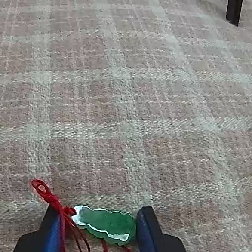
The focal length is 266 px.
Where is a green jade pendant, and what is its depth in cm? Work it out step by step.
Position in the image: (108, 222)
Edge pixels: (101, 238), (106, 209)
Apparent size = sqrt((106 - 101)^2 + (238 - 209)^2) = 29 px
Actual size ≈ 1.3 cm
Distance from the camera = focal length * actual size / apparent size = 266 * 1.3 / 29 = 11.9 cm
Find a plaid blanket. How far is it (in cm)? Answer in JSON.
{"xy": [11, 90], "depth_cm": 14.7}
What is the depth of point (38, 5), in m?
0.192
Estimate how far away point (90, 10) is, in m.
0.193
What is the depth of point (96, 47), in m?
0.170
